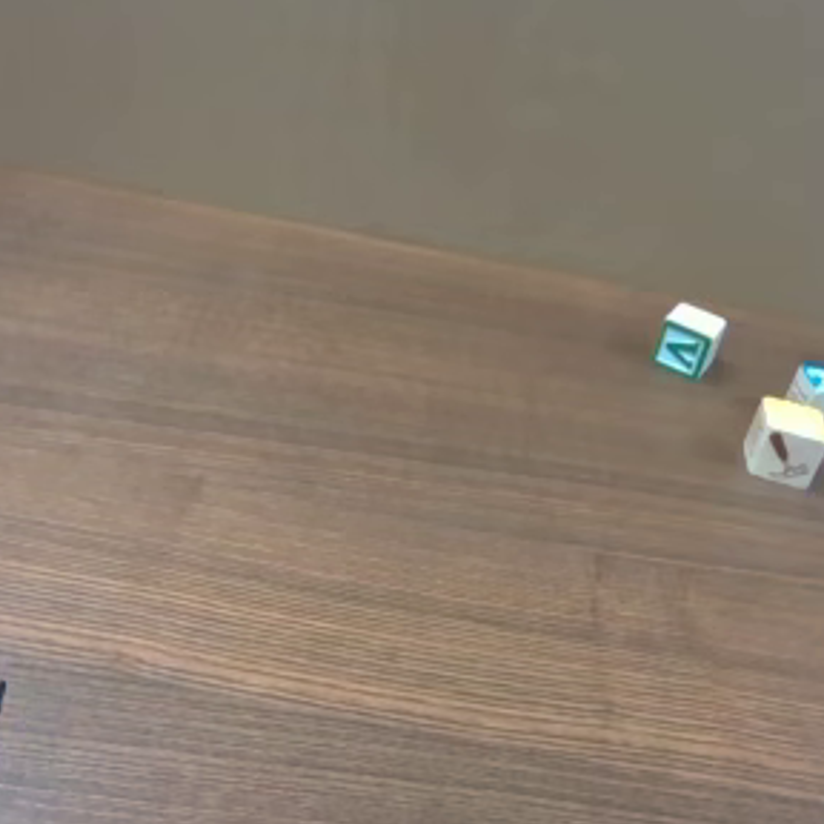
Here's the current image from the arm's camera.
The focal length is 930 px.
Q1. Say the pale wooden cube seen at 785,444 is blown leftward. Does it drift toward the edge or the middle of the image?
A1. the middle

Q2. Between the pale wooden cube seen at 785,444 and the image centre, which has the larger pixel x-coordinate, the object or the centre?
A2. the object

